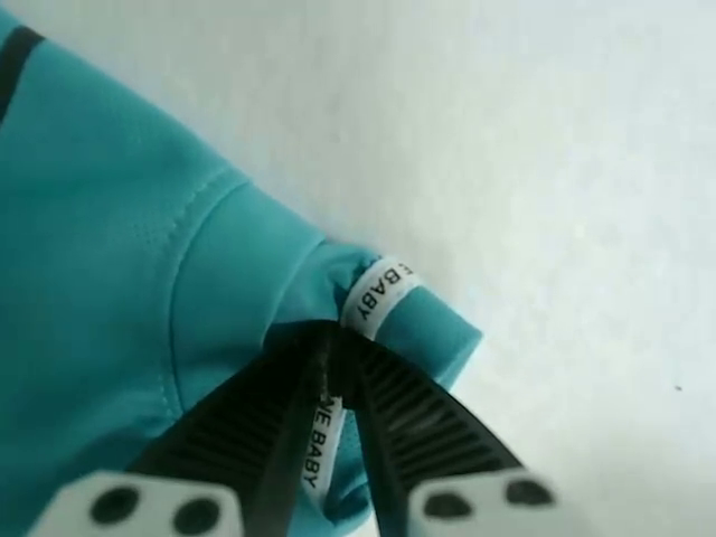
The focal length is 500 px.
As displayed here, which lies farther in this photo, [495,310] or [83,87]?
[495,310]

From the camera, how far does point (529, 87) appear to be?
11.4cm

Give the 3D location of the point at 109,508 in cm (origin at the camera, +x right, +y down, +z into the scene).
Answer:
(-3.5, 3.3, 6.9)

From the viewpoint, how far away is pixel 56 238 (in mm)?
105

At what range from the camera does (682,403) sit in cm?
13.8

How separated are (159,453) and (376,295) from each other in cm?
5.4

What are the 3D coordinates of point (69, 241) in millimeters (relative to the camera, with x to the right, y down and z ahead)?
(-62, -6, 105)

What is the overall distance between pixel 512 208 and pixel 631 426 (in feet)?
0.232

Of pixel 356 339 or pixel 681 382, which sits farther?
pixel 681 382

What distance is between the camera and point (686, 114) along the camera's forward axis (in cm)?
11.9

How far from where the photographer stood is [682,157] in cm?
12.1

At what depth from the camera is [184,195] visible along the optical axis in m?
0.106

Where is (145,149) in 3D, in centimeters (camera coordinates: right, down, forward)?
(-4.6, -2.5, 10.4)

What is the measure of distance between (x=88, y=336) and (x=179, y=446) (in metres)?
0.040

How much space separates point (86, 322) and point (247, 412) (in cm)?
4.3

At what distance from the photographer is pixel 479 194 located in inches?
4.64

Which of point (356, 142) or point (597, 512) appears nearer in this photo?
point (356, 142)

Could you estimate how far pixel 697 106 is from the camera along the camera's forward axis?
0.390 ft

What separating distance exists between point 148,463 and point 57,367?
44mm

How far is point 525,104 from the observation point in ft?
0.375

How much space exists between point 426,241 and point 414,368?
3.1 cm
